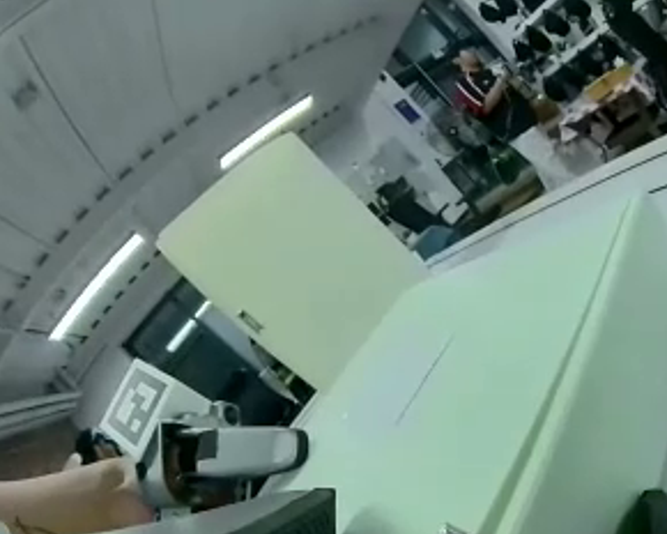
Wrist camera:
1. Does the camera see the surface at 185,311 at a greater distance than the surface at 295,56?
yes
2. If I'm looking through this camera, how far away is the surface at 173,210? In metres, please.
about 4.4 m
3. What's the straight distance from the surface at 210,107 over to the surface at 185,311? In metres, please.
about 2.9 m
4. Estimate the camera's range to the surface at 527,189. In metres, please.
about 3.6 m
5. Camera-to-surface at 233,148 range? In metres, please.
about 3.6 m
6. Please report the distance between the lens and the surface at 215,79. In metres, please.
about 3.1 m
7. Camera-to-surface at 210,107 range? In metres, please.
about 3.4 m
